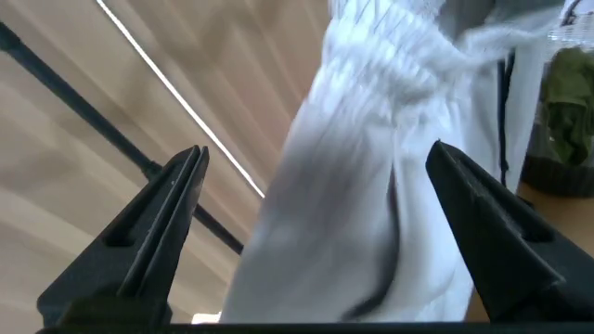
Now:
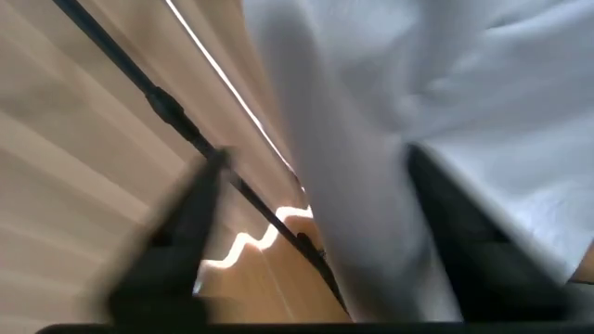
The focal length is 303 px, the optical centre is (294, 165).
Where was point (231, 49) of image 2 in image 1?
[217, 111]
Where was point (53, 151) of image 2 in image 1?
[47, 217]
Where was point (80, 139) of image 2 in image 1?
[73, 203]
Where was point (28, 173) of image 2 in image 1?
[20, 240]
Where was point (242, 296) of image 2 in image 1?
out of view
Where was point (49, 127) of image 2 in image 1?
[44, 194]
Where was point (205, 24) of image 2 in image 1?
[192, 92]
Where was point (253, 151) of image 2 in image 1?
[242, 201]
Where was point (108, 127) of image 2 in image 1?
[101, 190]
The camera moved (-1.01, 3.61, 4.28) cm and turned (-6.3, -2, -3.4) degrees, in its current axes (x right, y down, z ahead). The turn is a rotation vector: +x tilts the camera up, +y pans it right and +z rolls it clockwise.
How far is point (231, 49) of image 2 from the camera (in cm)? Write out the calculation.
Match in image 1: (217, 111)
Lens distortion: small
With the camera's turn undone = (217, 111) rotated by (6.3, 2, 3.4) degrees = (231, 72)
Parallax in y = 72 − 49 = 23 px
Pixels from centre = 72 − 165 = -93 px
Depth = (focal length × move down − pixels from centre × move ahead) / parallax = (303 × 3.61 − (-93) × 4.28) / 23 = (1093.83 − (-398.04)) / 23 = 1491.87 / 23 = 64.9 cm
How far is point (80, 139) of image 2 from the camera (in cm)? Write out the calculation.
Match in image 1: (73, 203)
Lens distortion: small
With the camera's turn undone = (73, 203) rotated by (6.3, 2, 3.4) degrees = (89, 157)
Parallax in y = 157 − 139 = 18 px
Pixels from centre = 157 − 165 = -8 px
Depth = (focal length × move down − pixels from centre × move ahead) / parallax = (303 × 3.61 − (-8) × 4.28) / 18 = (1093.83 − (-34.24)) / 18 = 1128.07 / 18 = 62.7 cm
